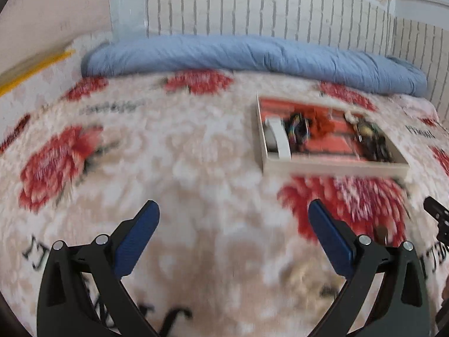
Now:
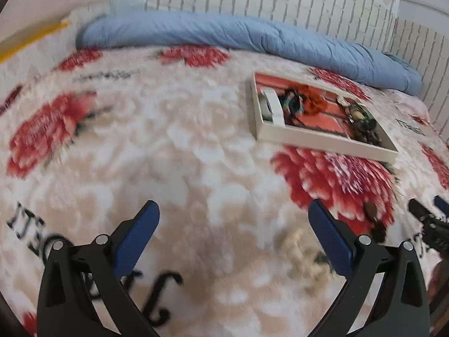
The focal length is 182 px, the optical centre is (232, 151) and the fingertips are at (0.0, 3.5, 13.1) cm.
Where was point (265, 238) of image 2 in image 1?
[271, 274]
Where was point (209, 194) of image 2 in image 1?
[216, 235]
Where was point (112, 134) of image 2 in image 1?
[120, 173]
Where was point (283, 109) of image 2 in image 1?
[289, 137]
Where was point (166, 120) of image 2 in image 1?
[172, 156]
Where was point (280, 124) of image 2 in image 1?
[285, 156]
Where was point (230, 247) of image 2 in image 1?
[237, 283]
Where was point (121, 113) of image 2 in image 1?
[128, 150]
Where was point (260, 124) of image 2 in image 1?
[265, 157]
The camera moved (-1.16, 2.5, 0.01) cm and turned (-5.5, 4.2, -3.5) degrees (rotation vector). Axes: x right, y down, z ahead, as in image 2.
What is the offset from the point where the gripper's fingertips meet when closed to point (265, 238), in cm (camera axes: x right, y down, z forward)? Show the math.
Same point in image 1: (271, 274)
Lens distortion: too large to triangulate
Depth by eye ≈ 16.6 cm
Right of the camera ≈ 3.3 cm
Down from the camera ≈ 8.8 cm
From the fingertips = (right, down, depth) - fingertips = (3.3, 8.8, 16.6) - (0.0, 3.5, 13.1) = (3.3, 5.3, 3.5) cm
Would closing now pinch that exact spot? no
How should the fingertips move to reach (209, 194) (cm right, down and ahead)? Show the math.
Same point in image 1: (216, 235)
Lens distortion: too large to triangulate
Depth by eye ≈ 19.3 cm
Right of the camera ≈ -2.5 cm
Down from the camera ≈ 4.8 cm
From the fingertips = (right, down, depth) - fingertips = (-2.5, 4.8, 19.3) - (0.0, 3.5, 13.1) = (-2.5, 1.3, 6.2) cm
Would closing now pinch that exact spot? no
